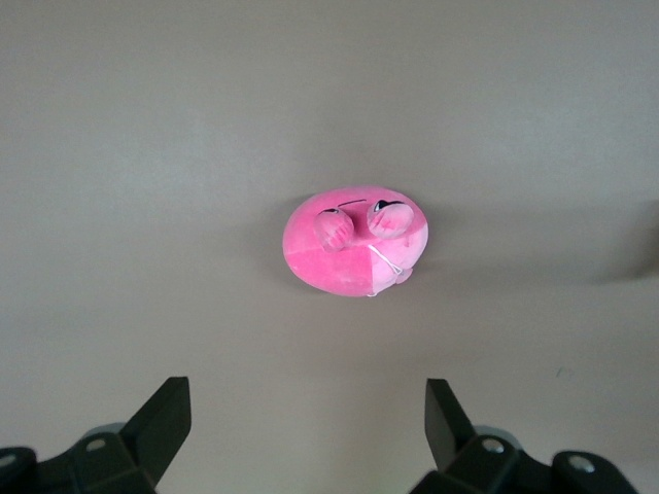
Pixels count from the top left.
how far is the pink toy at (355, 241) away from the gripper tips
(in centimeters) 31
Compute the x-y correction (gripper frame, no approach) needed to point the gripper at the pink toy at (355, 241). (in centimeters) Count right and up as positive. (4, 5)
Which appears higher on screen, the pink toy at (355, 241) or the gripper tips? the pink toy at (355, 241)
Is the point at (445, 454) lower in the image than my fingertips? yes
